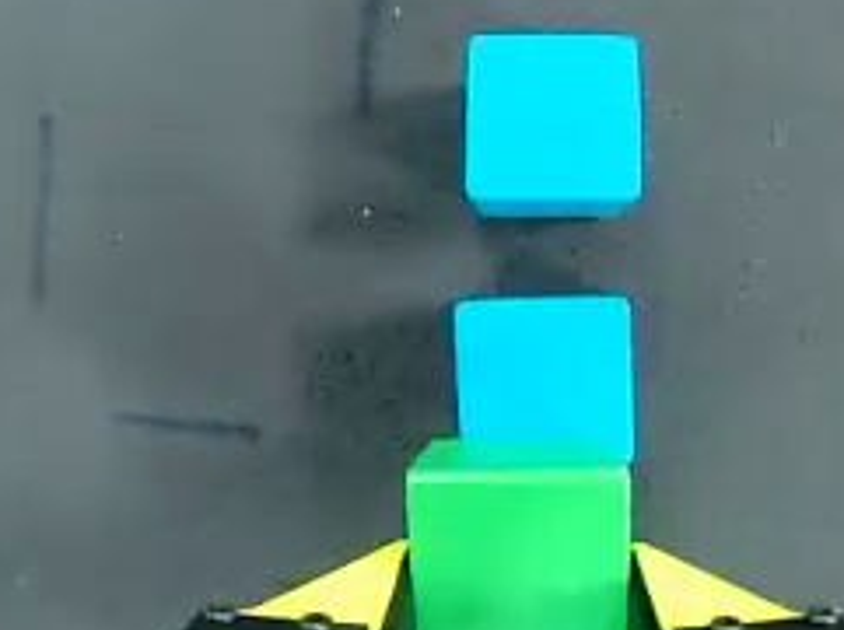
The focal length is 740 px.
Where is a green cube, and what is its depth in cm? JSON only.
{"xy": [520, 547], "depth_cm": 9.2}
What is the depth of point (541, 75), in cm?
12.6
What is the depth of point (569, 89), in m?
0.125
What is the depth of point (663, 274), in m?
0.154
